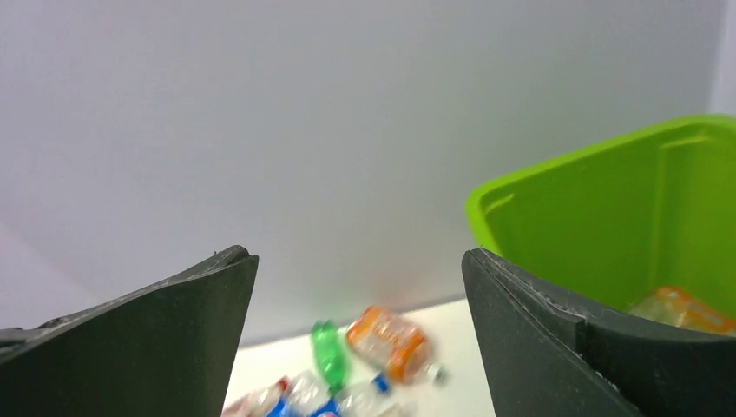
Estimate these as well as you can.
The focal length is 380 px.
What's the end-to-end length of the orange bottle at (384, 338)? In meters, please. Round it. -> 0.19 m
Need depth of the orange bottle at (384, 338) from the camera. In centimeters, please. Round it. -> 72 cm
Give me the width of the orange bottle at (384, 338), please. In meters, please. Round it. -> 0.10 m
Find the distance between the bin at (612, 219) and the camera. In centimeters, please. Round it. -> 50 cm
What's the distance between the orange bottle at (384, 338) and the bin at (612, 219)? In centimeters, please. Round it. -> 44 cm
